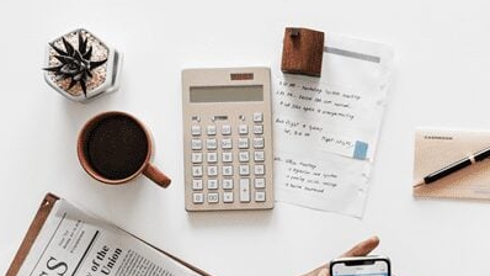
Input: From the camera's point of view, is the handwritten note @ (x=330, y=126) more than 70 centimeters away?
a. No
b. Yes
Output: b.
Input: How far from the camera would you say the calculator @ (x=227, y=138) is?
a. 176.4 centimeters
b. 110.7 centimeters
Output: b.
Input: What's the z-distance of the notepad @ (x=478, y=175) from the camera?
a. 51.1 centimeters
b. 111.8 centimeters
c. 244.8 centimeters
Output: b.
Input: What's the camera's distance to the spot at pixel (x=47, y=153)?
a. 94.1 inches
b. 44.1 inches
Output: b.
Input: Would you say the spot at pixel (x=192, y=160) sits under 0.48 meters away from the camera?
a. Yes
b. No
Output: b.
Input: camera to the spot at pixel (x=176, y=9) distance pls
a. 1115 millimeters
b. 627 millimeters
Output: a.
